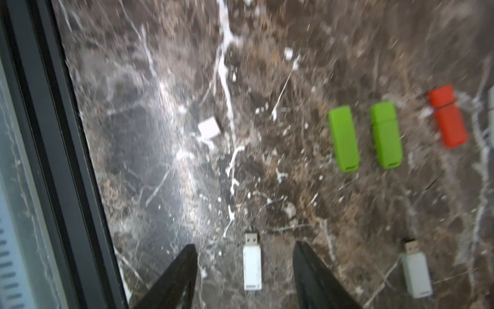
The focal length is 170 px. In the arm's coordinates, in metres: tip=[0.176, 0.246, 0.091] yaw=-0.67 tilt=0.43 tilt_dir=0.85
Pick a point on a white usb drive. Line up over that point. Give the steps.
White usb drive: pixel (252, 267)
Where the gripper would land: (245, 203)
Offset right in the image ≈ 0.007 m
Offset up in the image ≈ -0.059 m
Image right, in the arm's axes = (cos(yaw), sin(yaw)) = (cos(-0.67), sin(-0.67)) = (0.784, -0.621)
Image up, in the arm's axes = (-sin(yaw), cos(yaw)) = (0.621, 0.784)
Move = offset right × image right + offset up × image up = 0.007 × (0.784, -0.621) + (-0.059) × (0.621, 0.784) = (-0.031, -0.051) m
New position = tip + move = (0.176, 0.246) + (-0.031, -0.051) = (0.145, 0.195) m
Length of the move = √((-0.031)² + (-0.051)²) = 0.060 m
Already lined up (within 0.02 m)? 0.060 ≥ 0.02, so no
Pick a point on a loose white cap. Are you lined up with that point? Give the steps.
Loose white cap: pixel (209, 127)
Where the gripper would land: (245, 203)
Offset right in the image ≈ -0.036 m
Offset up in the image ≈ 0.071 m
Image right, in the arm's axes = (cos(yaw), sin(yaw)) = (cos(-0.67), sin(-0.67)) = (0.784, -0.621)
Image up, in the arm's axes = (-sin(yaw), cos(yaw)) = (0.621, 0.784)
Move = offset right × image right + offset up × image up = -0.036 × (0.784, -0.621) + 0.071 × (0.621, 0.784) = (0.016, 0.078) m
New position = tip + move = (0.176, 0.246) + (0.016, 0.078) = (0.192, 0.324) m
Length of the move = √(0.016² + 0.078²) = 0.080 m
Lined up (within 0.02 m)? 0.080 ≥ 0.02, so no
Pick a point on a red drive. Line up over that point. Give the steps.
Red drive: pixel (448, 118)
Where the gripper would land: (245, 203)
Offset right in the image ≈ 0.193 m
Offset up in the image ≈ 0.082 m
Image right, in the arm's axes = (cos(yaw), sin(yaw)) = (cos(-0.67), sin(-0.67)) = (0.784, -0.621)
Image up, in the arm's axes = (-sin(yaw), cos(yaw)) = (0.621, 0.784)
Move = offset right × image right + offset up × image up = 0.193 × (0.784, -0.621) + 0.082 × (0.621, 0.784) = (0.202, -0.056) m
New position = tip + move = (0.176, 0.246) + (0.202, -0.056) = (0.378, 0.190) m
Length of the move = √(0.202² + (-0.056)²) = 0.210 m
Already lined up (within 0.02 m)? 0.210 ≥ 0.02, so no
